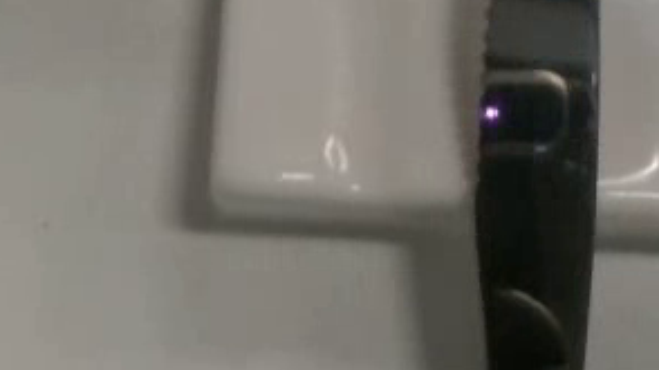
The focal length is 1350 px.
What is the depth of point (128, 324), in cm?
21.8
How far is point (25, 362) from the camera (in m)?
0.217
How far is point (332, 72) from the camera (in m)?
0.207
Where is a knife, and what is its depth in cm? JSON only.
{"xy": [539, 111], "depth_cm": 18.6}
